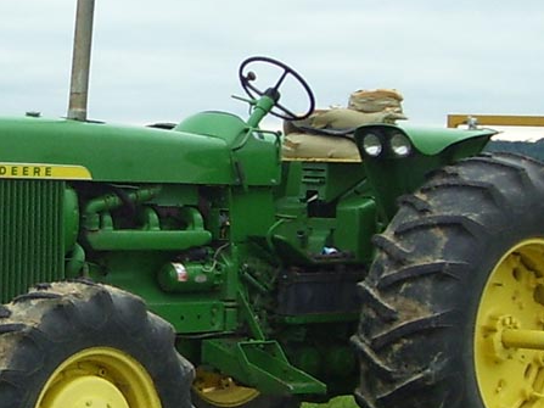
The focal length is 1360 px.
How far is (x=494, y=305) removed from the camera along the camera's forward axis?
649 centimetres

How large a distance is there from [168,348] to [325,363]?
1872 millimetres

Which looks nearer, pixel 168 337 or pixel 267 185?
pixel 168 337

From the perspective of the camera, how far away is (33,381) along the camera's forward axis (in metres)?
4.69

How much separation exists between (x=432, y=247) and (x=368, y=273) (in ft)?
1.79

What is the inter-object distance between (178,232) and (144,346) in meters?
1.14

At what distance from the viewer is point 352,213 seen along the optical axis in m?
6.94

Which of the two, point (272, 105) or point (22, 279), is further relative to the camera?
point (272, 105)

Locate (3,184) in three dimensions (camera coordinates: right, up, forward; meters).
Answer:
(-1.09, 0.08, 5.47)

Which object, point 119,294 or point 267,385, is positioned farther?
point 267,385

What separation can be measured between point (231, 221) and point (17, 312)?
188 centimetres

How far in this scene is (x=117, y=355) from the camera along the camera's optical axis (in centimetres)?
502

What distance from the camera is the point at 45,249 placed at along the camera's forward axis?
5625 mm

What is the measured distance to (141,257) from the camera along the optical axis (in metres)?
6.12

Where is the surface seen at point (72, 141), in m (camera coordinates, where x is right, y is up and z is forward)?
(-0.85, 0.26, 5.73)

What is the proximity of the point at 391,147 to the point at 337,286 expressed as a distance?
0.80m

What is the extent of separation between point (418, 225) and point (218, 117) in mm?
1204

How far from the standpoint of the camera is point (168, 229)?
6228mm

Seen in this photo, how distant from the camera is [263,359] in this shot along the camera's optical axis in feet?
21.1

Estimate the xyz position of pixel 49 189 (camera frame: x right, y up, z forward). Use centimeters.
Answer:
(-93, 6, 562)

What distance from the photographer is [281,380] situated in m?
6.35
